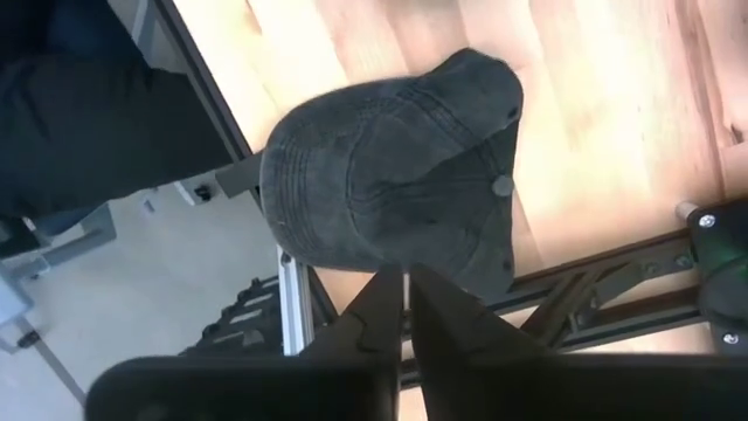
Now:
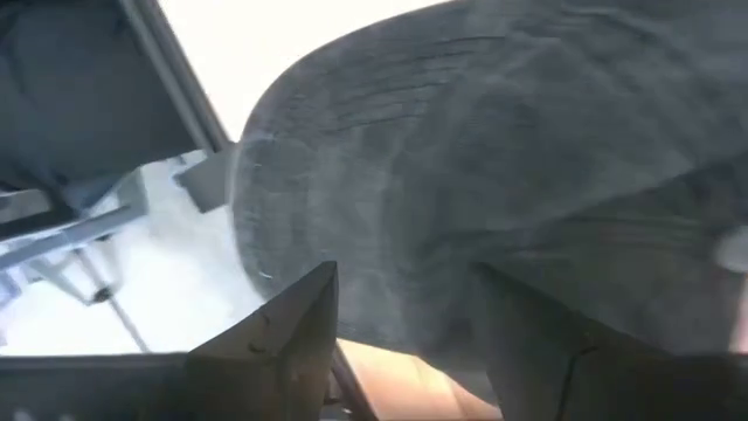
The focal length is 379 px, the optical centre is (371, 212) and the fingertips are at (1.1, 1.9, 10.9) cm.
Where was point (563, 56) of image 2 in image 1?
[414, 108]
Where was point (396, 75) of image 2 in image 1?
[348, 115]
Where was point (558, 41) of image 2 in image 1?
[412, 102]
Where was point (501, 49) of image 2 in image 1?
[393, 104]
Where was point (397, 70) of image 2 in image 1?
[349, 113]
